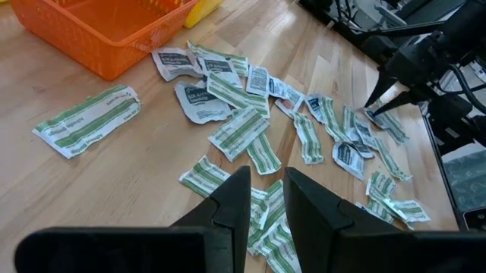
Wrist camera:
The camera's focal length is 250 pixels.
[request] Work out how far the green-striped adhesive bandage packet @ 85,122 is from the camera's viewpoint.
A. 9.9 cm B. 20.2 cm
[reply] B
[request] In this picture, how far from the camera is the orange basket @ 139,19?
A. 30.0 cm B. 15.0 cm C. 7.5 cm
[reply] A
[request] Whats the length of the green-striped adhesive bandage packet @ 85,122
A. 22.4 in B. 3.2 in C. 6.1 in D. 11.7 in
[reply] B
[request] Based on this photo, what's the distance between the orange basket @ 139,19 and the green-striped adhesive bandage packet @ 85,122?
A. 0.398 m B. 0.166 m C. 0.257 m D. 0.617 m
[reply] B
